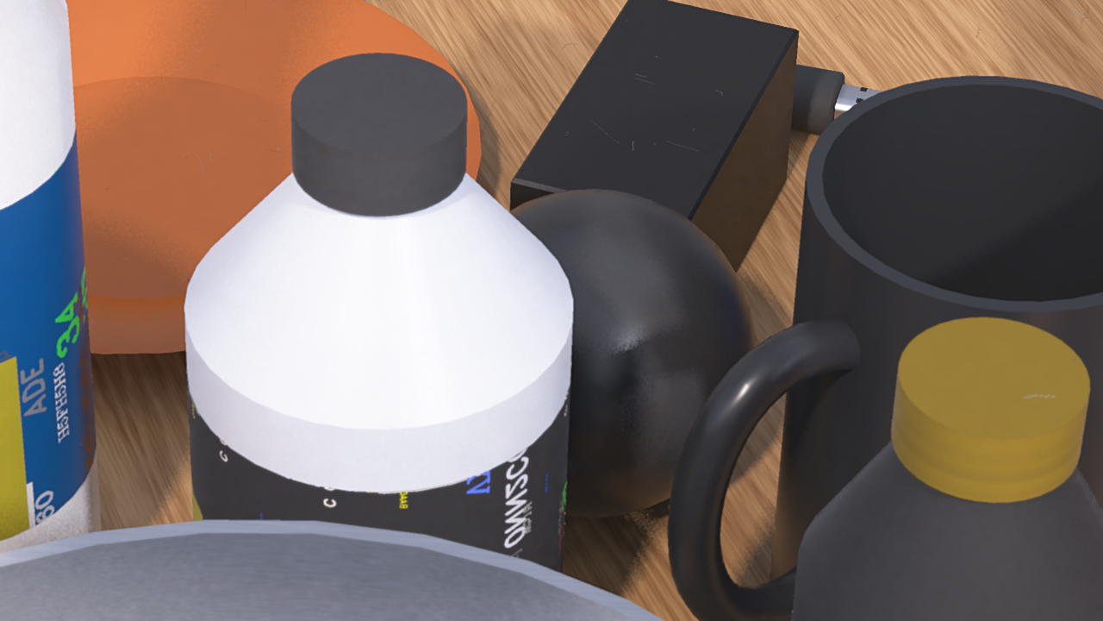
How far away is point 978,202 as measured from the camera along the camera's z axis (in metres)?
0.71

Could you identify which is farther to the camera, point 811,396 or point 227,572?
point 811,396

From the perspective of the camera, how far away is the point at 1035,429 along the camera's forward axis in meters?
0.56

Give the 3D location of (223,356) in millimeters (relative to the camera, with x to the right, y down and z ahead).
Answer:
(-57, 8, 625)

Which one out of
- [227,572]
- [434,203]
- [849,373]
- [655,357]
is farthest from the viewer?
[655,357]

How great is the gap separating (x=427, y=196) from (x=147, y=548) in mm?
83

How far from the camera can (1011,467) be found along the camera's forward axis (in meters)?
0.56

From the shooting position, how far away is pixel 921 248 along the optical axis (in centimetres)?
71.4

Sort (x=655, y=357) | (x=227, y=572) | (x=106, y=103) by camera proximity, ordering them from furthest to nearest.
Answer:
1. (x=106, y=103)
2. (x=655, y=357)
3. (x=227, y=572)

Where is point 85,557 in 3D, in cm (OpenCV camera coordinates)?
(-7.3, 3.9, 56.7)

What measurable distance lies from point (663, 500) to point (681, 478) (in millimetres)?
84

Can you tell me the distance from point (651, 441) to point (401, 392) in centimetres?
10.6

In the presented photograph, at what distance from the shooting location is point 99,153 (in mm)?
837

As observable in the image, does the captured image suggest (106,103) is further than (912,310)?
Yes

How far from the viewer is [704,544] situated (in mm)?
660

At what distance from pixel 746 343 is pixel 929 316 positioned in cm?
8.7

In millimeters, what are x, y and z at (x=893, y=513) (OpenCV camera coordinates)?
(54, 32, 575)

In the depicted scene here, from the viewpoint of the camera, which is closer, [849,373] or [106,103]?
[849,373]

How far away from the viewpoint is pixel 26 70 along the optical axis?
624mm

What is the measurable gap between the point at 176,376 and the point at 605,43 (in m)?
0.12

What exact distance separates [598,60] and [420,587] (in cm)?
25.2

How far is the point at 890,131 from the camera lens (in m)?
0.69

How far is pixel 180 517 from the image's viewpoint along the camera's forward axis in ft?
2.44
